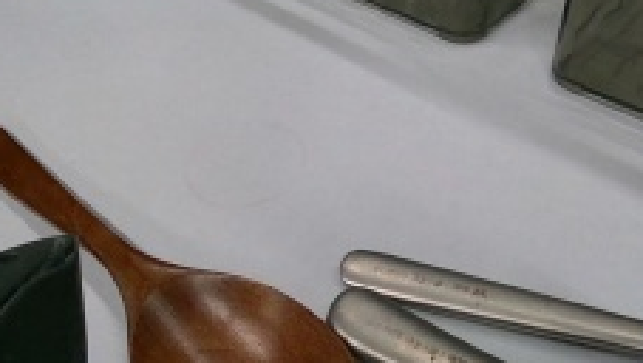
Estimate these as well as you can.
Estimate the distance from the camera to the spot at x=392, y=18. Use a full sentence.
The estimated depth of the spot at x=392, y=18 from the camera is 24.7 cm.
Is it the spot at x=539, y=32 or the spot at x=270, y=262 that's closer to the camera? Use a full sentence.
The spot at x=539, y=32 and the spot at x=270, y=262 differ in depth, and the closer of them is the spot at x=270, y=262.
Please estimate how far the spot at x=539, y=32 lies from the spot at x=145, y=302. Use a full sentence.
The spot at x=539, y=32 and the spot at x=145, y=302 sit about 17.1 cm from each other.
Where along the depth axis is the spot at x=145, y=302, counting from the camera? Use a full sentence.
Seen from the camera, the spot at x=145, y=302 lies at a depth of 14.5 cm.
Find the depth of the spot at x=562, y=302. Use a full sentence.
Seen from the camera, the spot at x=562, y=302 lies at a depth of 14.8 cm.
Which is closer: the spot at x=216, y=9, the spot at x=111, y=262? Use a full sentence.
Between the spot at x=216, y=9 and the spot at x=111, y=262, the lens is nearest to the spot at x=111, y=262.
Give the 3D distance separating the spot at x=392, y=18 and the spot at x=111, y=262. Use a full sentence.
The vector from the spot at x=392, y=18 to the spot at x=111, y=262 has a length of 14.7 cm.
